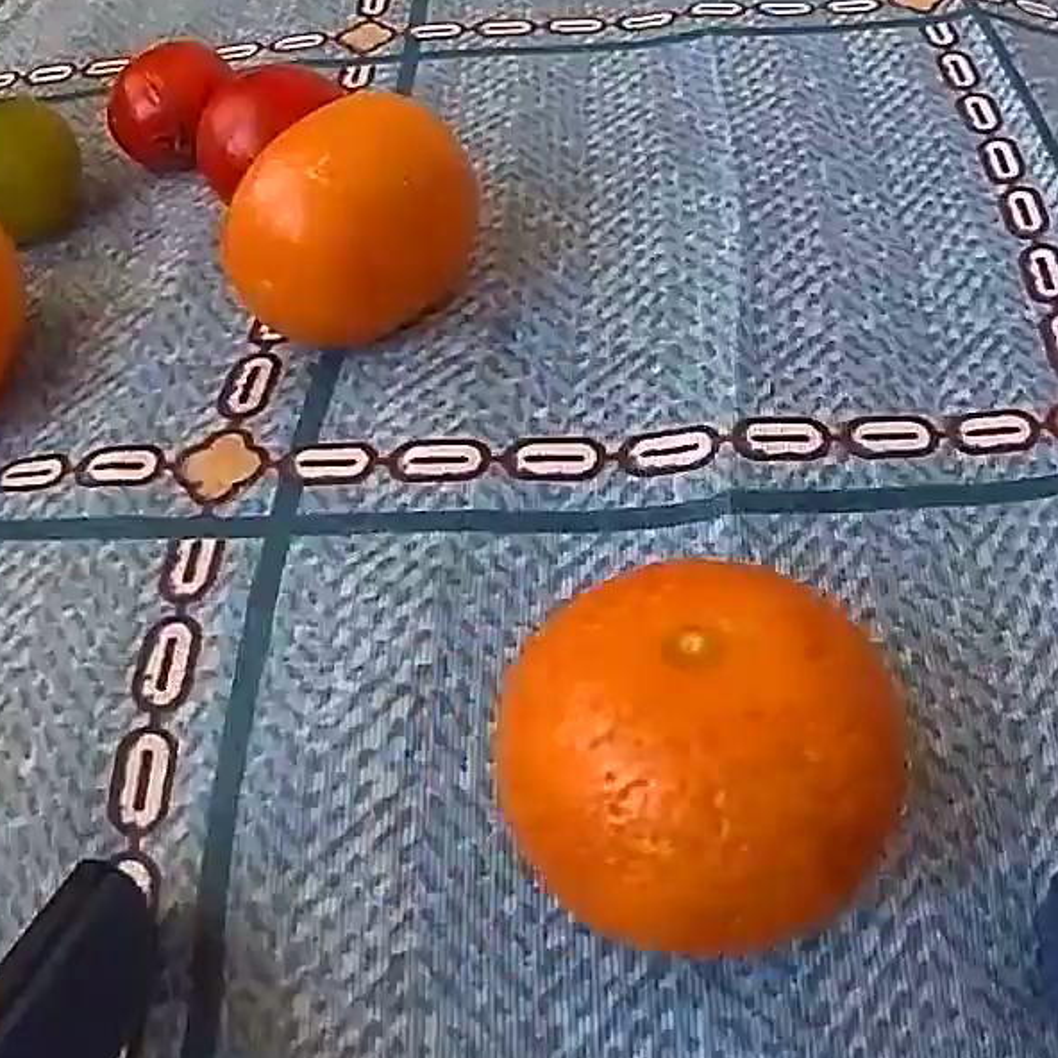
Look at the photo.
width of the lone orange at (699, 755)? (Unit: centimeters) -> 3.8
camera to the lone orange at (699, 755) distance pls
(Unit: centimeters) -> 9.0
